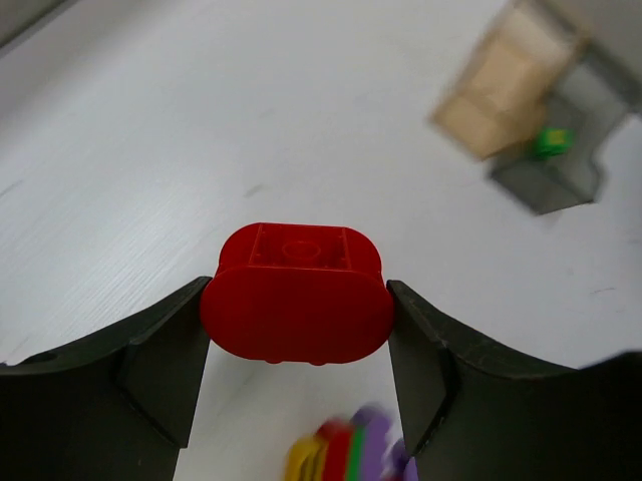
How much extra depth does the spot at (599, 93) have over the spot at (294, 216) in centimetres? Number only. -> 12.3
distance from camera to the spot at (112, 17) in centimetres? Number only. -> 33.6
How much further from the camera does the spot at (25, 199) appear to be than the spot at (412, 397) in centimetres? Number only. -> 19.0
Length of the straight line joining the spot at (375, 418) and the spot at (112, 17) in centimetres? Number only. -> 40.3
